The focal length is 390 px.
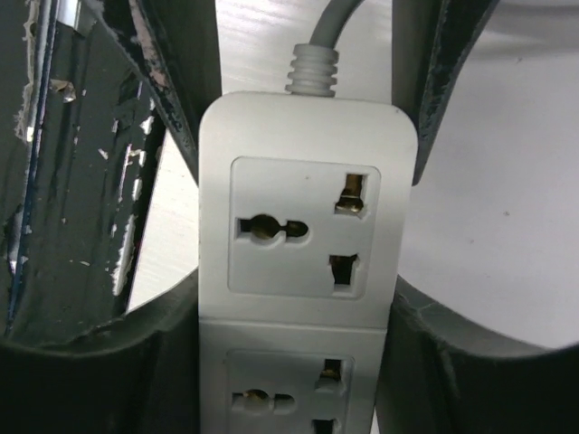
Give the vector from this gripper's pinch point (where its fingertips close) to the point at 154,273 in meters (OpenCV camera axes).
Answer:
(-0.074, 0.014, 0.065)

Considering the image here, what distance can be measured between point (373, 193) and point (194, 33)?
0.057m

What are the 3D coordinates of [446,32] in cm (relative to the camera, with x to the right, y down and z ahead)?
(3.0, -3.5, 7.3)

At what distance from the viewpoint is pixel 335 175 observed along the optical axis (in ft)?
0.288

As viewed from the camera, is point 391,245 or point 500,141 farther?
point 500,141

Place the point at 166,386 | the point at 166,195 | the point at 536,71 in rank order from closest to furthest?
the point at 166,386 → the point at 536,71 → the point at 166,195

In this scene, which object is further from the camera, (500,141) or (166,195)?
(166,195)

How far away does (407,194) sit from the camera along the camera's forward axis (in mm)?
89

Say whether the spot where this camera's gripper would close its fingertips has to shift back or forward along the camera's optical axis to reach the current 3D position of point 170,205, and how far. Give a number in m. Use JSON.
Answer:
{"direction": "forward", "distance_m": 0.057}

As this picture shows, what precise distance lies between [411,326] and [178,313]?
0.171 ft

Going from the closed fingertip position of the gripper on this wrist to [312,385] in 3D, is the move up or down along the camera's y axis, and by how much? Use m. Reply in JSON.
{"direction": "down", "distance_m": 0.027}

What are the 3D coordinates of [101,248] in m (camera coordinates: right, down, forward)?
(-0.103, 0.017, 0.215)

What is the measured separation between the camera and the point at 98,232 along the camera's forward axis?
213 millimetres

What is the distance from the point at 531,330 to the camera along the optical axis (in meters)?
0.192

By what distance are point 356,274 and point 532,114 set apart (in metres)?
0.139

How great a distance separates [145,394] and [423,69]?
0.082 meters

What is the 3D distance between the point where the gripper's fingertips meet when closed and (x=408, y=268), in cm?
7.5

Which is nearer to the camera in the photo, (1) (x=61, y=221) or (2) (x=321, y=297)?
(2) (x=321, y=297)

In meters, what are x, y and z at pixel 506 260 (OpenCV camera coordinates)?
(0.106, 0.021, 0.188)

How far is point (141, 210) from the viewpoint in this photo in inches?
8.22

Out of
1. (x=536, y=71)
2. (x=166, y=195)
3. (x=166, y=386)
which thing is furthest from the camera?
(x=166, y=195)

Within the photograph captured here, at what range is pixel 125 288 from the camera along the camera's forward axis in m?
0.218

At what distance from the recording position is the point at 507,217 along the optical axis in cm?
18.5

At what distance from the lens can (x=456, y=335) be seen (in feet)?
0.240

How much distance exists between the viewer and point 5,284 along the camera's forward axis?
0.223 m

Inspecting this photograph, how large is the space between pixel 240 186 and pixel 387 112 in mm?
36

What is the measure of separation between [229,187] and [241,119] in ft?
0.050
